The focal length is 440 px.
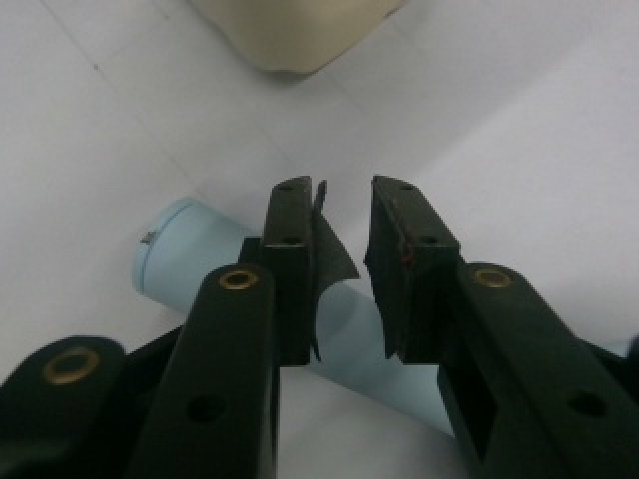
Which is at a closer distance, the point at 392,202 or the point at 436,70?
the point at 392,202

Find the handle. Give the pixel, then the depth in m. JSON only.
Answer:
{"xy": [350, 338], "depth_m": 0.109}

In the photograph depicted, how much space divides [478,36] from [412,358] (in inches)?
4.87

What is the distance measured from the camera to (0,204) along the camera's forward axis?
14.4 centimetres

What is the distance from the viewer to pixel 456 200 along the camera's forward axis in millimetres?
146

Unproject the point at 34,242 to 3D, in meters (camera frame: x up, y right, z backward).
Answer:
(-0.001, -0.094, -0.143)

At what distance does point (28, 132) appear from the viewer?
148 mm

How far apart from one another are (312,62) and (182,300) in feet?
0.276

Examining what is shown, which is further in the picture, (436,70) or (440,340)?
(436,70)

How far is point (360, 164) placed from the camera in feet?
0.484

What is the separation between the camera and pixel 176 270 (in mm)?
116

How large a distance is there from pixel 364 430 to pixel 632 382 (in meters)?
0.087

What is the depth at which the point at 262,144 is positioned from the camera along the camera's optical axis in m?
0.148

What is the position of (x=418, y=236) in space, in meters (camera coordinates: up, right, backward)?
(0.001, 0.019, -0.085)

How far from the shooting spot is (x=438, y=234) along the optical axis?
86mm

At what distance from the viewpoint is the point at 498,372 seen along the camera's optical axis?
61 millimetres

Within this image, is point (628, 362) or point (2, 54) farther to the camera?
point (2, 54)

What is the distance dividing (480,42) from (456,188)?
0.055 meters
